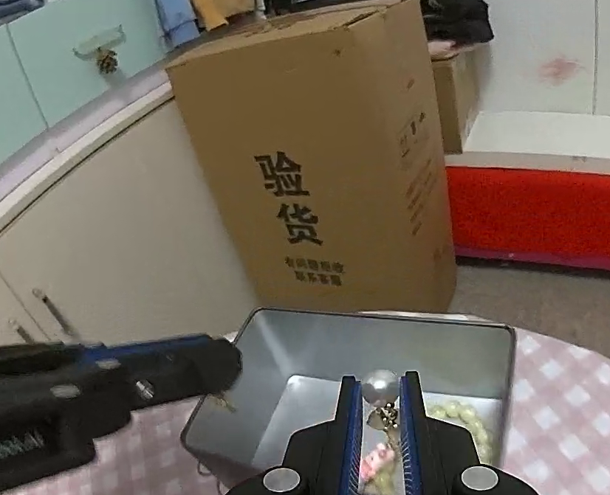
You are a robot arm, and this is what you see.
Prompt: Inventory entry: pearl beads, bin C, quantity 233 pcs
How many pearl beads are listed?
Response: 233 pcs

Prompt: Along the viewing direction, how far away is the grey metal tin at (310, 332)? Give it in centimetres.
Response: 25.4

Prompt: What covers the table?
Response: A pink and white checked cloth

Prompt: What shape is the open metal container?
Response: It is rectangular with rounded corners.

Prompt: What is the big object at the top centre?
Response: A cardboard box

